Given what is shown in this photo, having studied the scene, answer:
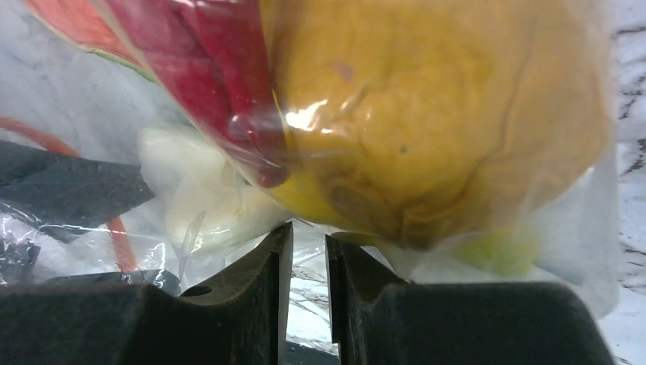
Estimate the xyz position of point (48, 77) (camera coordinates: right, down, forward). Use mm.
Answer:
(-158, -61, 186)

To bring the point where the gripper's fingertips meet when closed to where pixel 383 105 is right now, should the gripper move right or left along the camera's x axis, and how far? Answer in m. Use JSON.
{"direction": "right", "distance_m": 0.023}

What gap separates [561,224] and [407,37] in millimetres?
76

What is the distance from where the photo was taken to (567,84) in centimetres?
8.2

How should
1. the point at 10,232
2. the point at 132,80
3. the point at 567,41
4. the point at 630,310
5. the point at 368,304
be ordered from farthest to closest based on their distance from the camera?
the point at 10,232 → the point at 132,80 → the point at 630,310 → the point at 567,41 → the point at 368,304

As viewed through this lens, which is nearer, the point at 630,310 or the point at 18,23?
the point at 630,310

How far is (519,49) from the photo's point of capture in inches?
3.15

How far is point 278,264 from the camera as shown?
9.9cm

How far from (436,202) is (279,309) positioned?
58 mm

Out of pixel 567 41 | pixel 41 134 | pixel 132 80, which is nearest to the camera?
pixel 567 41

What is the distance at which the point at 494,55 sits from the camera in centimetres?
8.2

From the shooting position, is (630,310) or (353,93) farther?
(630,310)

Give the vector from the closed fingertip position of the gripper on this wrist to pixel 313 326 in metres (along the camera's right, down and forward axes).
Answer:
(-0.001, 0.078, 0.074)

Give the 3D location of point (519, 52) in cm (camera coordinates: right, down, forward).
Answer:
(4.8, -3.3, 8.0)

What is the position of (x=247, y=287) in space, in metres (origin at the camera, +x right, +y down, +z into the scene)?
(-0.017, 0.022, 0.072)

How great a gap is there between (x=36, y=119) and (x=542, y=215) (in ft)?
0.980

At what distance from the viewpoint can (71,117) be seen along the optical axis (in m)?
0.201

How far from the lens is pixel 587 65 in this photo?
0.078m

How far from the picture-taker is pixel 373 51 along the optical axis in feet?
0.285

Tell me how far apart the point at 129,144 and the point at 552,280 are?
217 mm

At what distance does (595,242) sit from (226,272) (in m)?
0.112

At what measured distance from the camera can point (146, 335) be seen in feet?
0.106

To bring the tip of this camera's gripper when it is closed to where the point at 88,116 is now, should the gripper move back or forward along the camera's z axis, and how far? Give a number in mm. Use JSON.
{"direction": "forward", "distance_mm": 43}

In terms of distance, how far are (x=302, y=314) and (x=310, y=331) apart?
0.74 inches

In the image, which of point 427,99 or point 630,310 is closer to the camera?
point 427,99

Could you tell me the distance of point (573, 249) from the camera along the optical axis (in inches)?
4.20

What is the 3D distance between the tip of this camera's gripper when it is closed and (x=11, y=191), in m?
0.157
